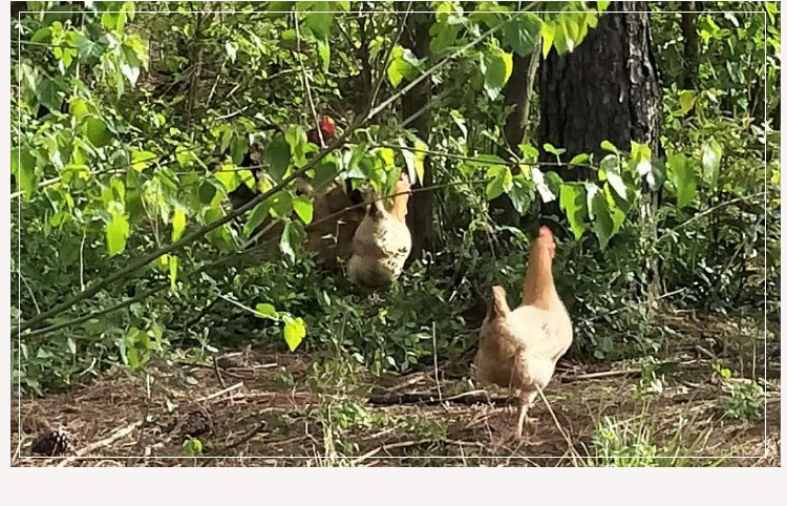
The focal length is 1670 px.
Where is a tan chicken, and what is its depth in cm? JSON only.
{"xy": [525, 332], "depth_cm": 336.5}
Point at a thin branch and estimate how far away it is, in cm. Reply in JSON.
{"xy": [242, 208], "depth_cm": 326.3}
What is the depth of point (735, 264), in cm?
338.4
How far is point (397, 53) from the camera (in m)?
3.251
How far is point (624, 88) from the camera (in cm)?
343.6
